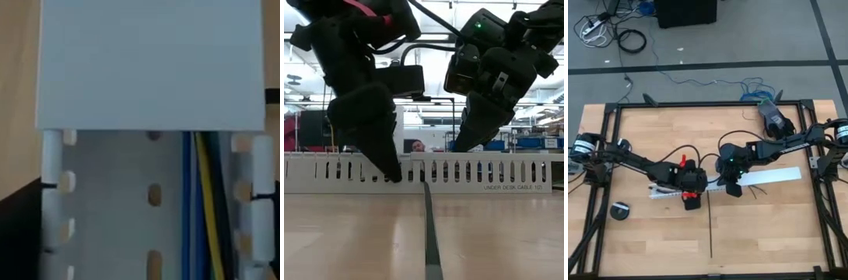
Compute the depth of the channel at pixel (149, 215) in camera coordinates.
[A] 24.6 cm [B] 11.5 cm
[B] 11.5 cm
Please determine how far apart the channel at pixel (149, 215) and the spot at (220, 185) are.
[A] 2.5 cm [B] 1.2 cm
[A] 2.5 cm
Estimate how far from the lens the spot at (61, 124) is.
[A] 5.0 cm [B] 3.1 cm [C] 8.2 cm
[C] 8.2 cm
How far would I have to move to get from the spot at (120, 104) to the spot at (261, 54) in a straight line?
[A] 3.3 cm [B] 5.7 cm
[A] 3.3 cm
